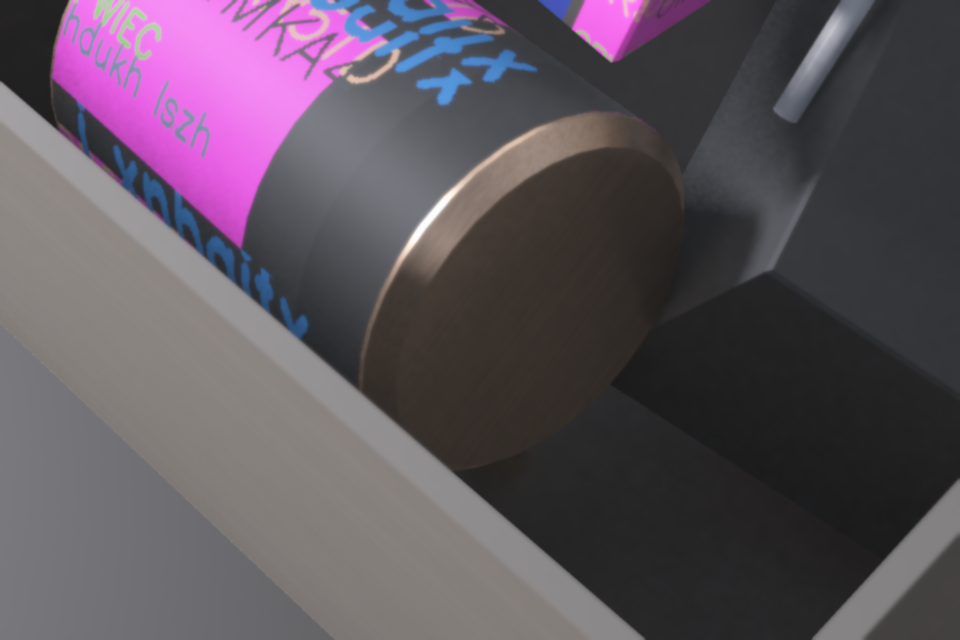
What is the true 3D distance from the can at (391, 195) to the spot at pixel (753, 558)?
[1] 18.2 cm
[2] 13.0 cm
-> 1
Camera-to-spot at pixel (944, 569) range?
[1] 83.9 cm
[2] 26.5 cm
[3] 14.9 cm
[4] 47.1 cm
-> 2
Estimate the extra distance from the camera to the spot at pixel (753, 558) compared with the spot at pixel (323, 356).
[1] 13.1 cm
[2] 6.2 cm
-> 1
